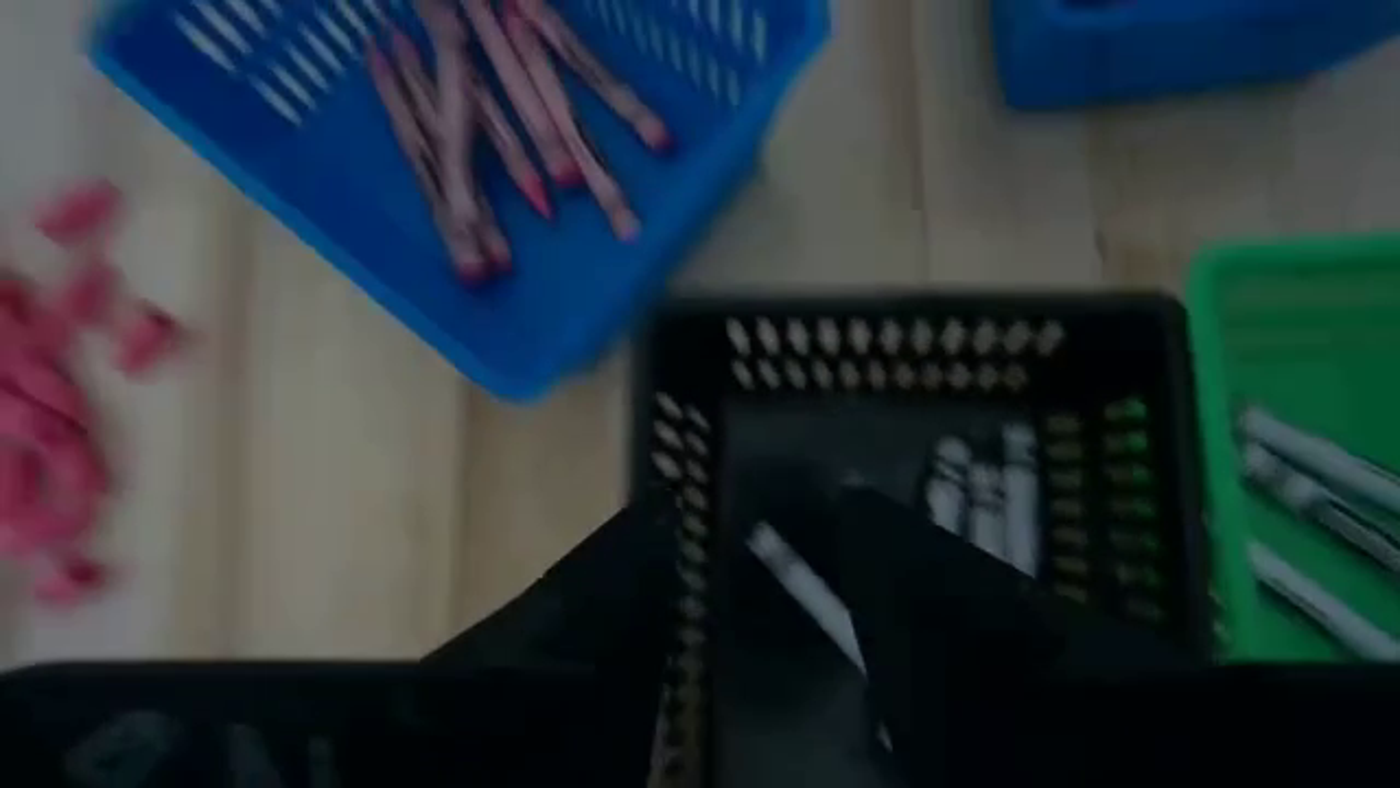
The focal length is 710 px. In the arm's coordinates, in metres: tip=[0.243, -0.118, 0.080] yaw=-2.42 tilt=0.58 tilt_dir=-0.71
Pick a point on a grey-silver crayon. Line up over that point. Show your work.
Grey-silver crayon: pixel (810, 592)
Going straight down, the gripper lands at: (770, 539)
Error right in the image: about 0.011 m
Error up in the image: about -0.013 m
Image right, in the arm's axes = (cos(yaw), sin(yaw)) = (cos(-2.42), sin(-2.42)) = (-0.751, -0.661)
Image up, in the arm's axes = (-sin(yaw), cos(yaw)) = (0.661, -0.751)
Move = error right * image right + error up * image up = 0.011 * (-0.751, -0.661) + (-0.013) * (0.661, -0.751) = (-0.017, 0.002) m
New position = tip + move = (0.243, -0.118) + (-0.017, 0.002) = (0.226, -0.116) m
Length of the move = sqrt((-0.017)^2 + 0.002^2) = 0.017 m
Lined up before the move (within 0.02 m)? 0.017 < 0.02, so yes
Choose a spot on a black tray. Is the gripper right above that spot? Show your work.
Black tray: pixel (919, 349)
Going straight down, the gripper lands at: (770, 539)
Error right in the image: about 0.035 m
Error up in the image: about 0.041 m
Image right, in the arm's axes = (cos(yaw), sin(yaw)) = (cos(-2.42), sin(-2.42)) = (-0.751, -0.661)
Image up, in the arm's axes = (-sin(yaw), cos(yaw)) = (0.661, -0.751)
Move = error right * image right + error up * image up = 0.035 * (-0.751, -0.661) + 0.041 * (0.661, -0.751) = (0.001, -0.054) m
New position = tip + move = (0.243, -0.118) + (0.001, -0.054) = (0.244, -0.172) m
Length of the move = sqrt(0.001^2 + (-0.054)^2) = 0.054 m
Lined up (within 0.02 m)? 0.054 >= 0.02, so no
